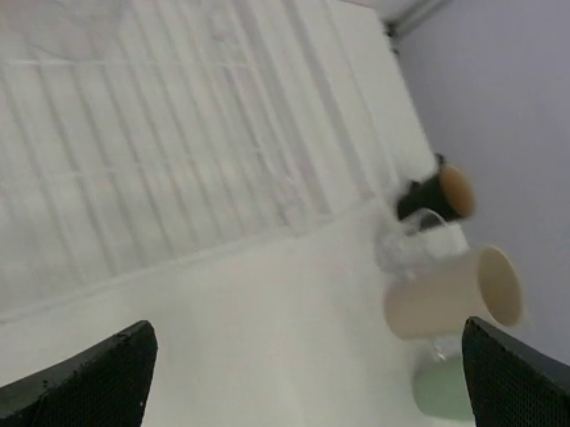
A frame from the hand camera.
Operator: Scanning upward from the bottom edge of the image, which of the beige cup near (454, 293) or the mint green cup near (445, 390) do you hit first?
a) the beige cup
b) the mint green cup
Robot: b) the mint green cup
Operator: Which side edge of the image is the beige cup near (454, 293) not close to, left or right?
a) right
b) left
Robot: b) left
